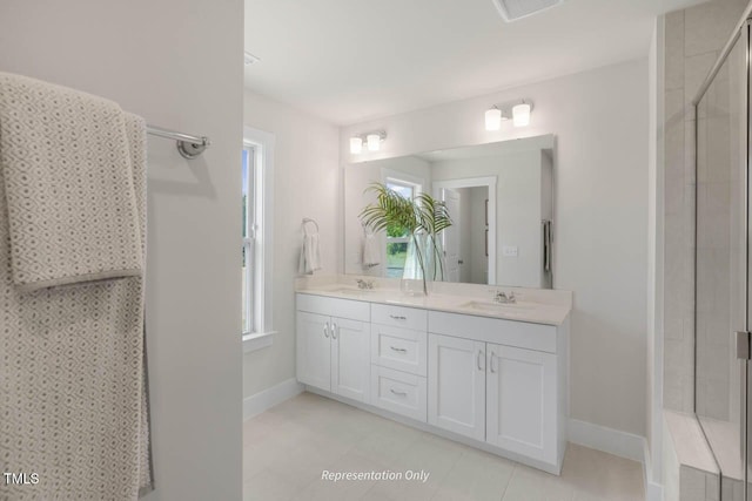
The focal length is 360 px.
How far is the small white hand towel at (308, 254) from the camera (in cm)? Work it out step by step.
Endpoints: (309, 234), (309, 274)
Physical span: about 35.0 cm
Span in the image = 274 - 234 = 40 px
Depth = focal length * physical span / span in the image = 360 * 35.0 / 40 = 315.0 cm
